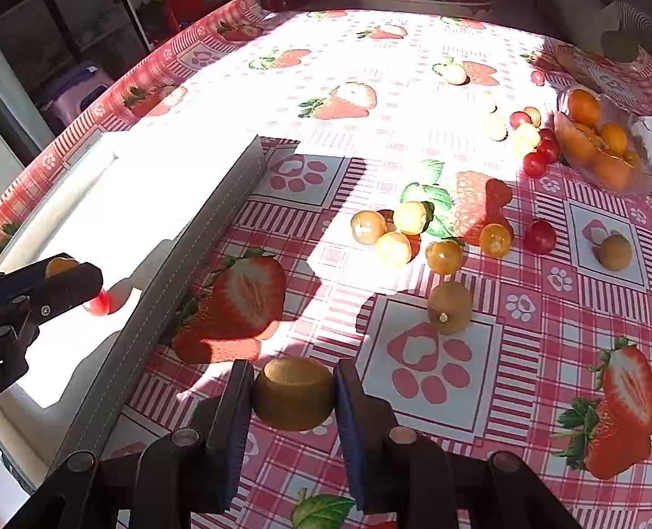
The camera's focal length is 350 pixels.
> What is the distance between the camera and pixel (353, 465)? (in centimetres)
7.5cm
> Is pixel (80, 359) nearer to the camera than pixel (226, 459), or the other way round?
pixel (226, 459)
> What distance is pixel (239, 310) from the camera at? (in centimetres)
20.6cm
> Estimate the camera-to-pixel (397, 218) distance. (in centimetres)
21.6cm
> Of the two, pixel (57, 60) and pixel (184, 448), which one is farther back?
pixel (57, 60)
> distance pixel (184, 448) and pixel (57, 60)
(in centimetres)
191.9cm
